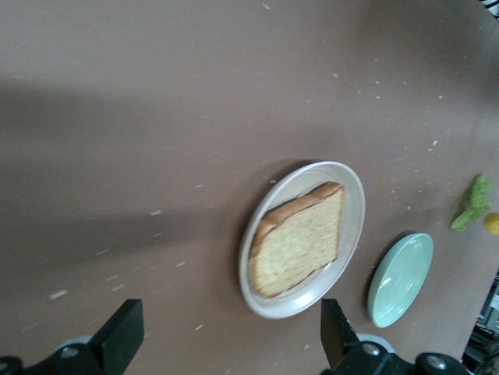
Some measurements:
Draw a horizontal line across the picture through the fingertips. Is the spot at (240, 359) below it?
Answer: Yes.
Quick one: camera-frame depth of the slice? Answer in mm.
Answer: The camera is 348 mm from the slice.
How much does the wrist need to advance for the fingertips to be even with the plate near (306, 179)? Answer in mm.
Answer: Roughly 179 mm ahead of the tips.
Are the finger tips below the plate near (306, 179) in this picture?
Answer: Yes.
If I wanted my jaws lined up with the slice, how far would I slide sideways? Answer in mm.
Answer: Roughly 62 mm right for the slice.
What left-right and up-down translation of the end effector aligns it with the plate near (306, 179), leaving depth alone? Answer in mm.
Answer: Correction is 70 mm right and 60 mm up.
